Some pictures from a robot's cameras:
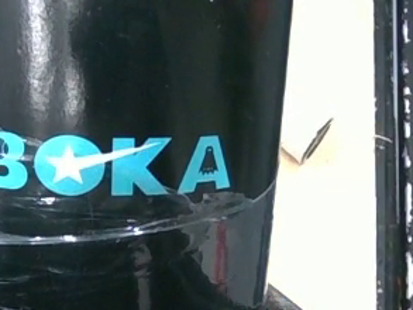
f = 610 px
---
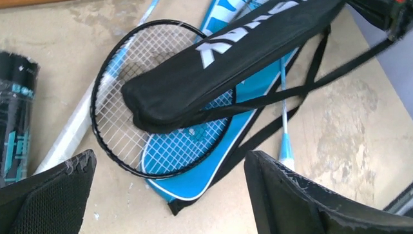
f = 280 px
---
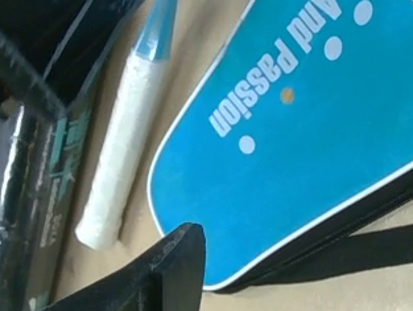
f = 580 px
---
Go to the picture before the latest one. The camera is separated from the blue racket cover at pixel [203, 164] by 39.4 cm.
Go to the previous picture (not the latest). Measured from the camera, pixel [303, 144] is 50.5 cm away.
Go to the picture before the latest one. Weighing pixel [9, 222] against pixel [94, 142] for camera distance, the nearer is pixel [9, 222].
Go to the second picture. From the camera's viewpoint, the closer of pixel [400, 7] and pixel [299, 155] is pixel [400, 7].
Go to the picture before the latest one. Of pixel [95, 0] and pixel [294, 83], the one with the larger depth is pixel [294, 83].
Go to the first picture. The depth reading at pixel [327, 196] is 35.2 cm.
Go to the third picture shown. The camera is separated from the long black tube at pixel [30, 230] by 48.6 cm.
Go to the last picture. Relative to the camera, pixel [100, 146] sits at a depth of 47.2 cm.
